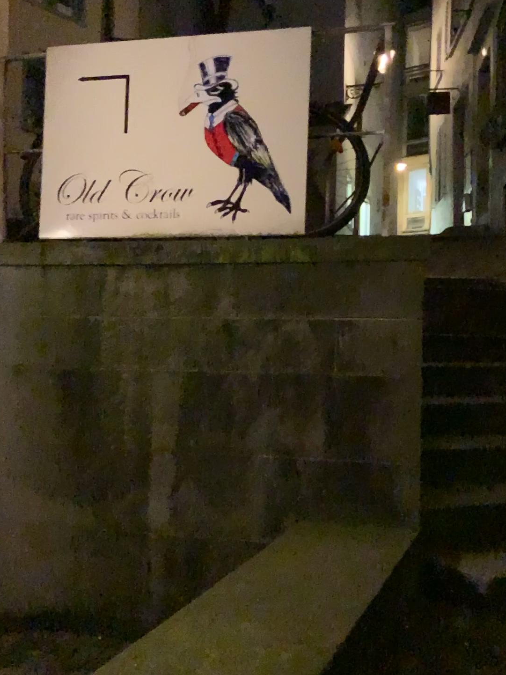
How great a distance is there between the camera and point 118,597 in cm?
331

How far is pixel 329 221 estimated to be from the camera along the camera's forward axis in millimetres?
3299

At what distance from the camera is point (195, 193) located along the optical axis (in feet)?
10.8

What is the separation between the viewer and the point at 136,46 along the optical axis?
11.3ft

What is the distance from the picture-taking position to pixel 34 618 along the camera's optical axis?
3.38 m

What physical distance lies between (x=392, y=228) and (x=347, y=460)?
1.00 m

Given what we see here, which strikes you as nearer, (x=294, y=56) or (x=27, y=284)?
(x=294, y=56)

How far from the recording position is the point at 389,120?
3.18m

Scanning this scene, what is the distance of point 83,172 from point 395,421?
1810 millimetres

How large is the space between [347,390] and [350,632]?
4.13 ft

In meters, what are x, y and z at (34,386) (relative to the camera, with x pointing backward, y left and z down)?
(-3.43, 1.00, 0.23)

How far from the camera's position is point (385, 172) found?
315 centimetres

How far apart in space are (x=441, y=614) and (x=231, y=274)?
159cm

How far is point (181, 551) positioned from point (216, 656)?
5.07 feet

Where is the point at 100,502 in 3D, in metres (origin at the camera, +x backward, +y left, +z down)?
(-3.34, 0.68, 0.74)

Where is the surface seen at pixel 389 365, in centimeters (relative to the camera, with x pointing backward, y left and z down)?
(-300, -55, 11)

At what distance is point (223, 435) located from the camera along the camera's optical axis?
3.20 meters

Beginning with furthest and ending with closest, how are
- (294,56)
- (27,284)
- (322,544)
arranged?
(27,284), (294,56), (322,544)

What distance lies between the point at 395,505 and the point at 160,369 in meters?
1.16

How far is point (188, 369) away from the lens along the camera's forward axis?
3241 mm

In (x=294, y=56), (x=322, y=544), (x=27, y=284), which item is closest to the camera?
(x=322, y=544)

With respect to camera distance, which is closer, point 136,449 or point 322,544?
point 322,544

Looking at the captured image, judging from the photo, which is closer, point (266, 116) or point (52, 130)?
point (266, 116)
